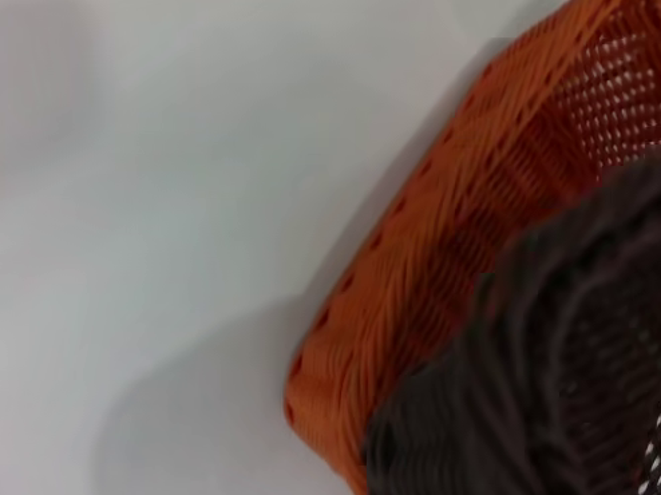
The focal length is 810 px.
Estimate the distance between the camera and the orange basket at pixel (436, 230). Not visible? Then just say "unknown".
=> From the lens, the orange basket at pixel (436, 230) is about 0.317 m away.
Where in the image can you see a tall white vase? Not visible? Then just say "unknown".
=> unknown
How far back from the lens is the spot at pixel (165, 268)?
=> Relative to the camera, the spot at pixel (165, 268) sits at a depth of 0.329 m.
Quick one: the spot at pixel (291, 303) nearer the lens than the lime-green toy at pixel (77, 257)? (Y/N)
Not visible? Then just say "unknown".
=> unknown
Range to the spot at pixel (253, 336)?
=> Measured from the camera, the spot at pixel (253, 336) is 0.358 m away.
